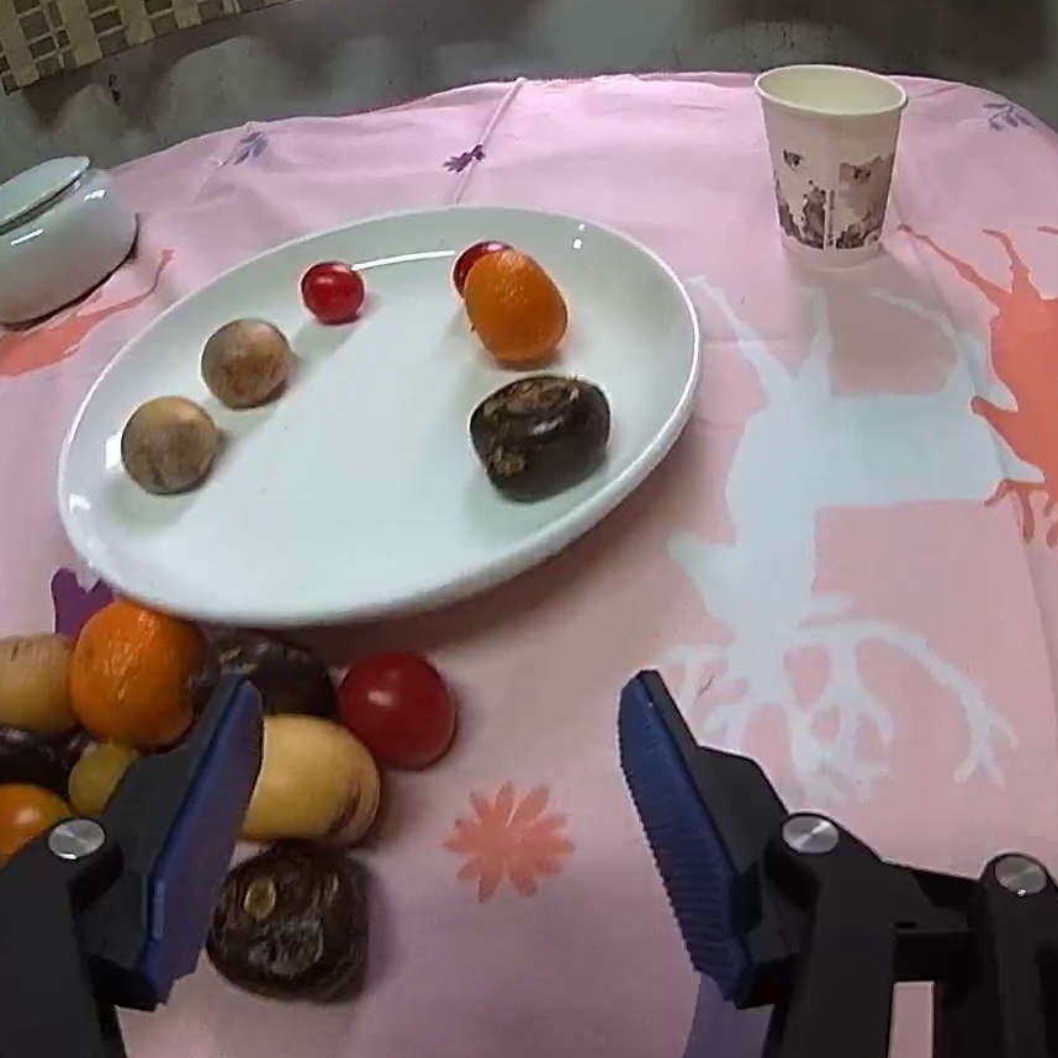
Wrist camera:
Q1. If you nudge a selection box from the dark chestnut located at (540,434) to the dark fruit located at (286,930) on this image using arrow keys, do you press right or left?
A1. left

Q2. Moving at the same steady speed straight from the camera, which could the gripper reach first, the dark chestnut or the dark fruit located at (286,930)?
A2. the dark fruit

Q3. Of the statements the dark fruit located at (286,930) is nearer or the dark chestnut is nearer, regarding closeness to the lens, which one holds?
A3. the dark fruit is nearer

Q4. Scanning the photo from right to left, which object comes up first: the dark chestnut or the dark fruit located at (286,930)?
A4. the dark chestnut

